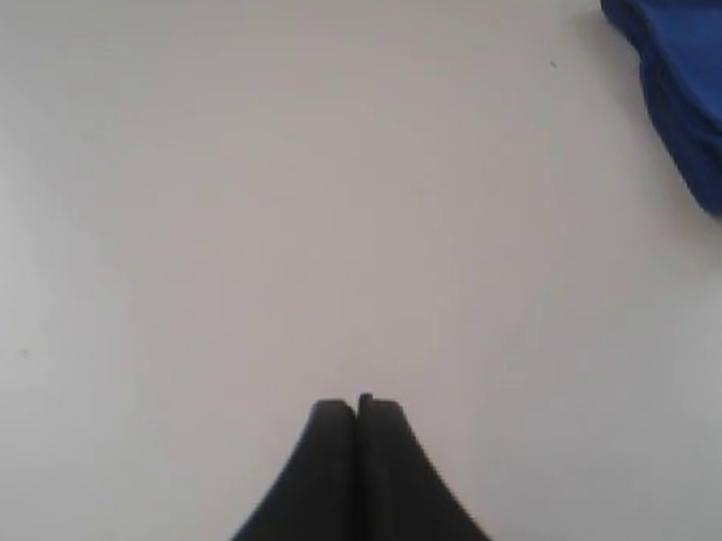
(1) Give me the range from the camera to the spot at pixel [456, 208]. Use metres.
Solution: Roughly 0.321 m from the viewpoint.
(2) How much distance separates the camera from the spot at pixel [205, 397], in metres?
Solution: Its depth is about 0.262 m.
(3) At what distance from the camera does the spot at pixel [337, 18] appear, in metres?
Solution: Roughly 0.429 m from the viewpoint.
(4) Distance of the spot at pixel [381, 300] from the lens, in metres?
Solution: I'd say 0.288 m.
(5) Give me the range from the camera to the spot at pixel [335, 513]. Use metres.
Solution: 0.086 m, roughly.
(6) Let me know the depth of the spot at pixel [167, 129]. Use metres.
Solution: It's about 0.362 m away.
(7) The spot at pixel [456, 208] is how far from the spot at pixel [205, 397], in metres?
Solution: 0.128 m
